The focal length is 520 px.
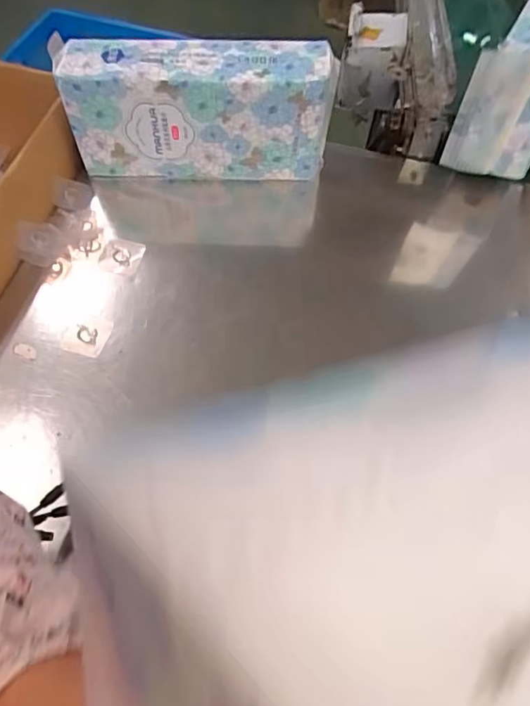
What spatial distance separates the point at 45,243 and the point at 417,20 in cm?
75.2

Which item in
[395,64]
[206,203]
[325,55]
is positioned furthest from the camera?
[395,64]

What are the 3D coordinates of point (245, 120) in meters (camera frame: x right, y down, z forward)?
(-0.028, -0.306, 0.688)

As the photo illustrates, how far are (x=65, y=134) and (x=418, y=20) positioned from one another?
656mm

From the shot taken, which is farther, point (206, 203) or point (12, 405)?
point (206, 203)

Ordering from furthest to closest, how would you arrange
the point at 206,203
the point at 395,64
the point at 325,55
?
the point at 395,64 → the point at 206,203 → the point at 325,55

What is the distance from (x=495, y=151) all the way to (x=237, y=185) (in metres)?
0.35

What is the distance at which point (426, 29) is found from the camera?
0.93 metres

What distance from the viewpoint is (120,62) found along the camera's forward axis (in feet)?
2.07

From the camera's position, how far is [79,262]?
2.331ft

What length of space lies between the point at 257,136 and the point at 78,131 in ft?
0.78

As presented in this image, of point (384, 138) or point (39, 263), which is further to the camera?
point (384, 138)

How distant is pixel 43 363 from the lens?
620 mm

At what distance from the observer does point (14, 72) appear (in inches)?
27.26

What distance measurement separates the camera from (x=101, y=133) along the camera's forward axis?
2.234 ft

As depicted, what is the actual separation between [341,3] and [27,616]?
2334 millimetres

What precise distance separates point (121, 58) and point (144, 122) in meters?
0.08

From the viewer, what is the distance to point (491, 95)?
0.64m

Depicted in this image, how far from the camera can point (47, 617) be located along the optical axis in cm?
21.5

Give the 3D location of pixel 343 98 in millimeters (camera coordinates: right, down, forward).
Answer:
(156, -521, 1081)

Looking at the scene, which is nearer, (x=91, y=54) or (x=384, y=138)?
(x=91, y=54)

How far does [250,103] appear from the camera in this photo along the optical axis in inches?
26.23

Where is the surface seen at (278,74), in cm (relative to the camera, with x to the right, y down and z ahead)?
(1.5, -34.1, 64.2)
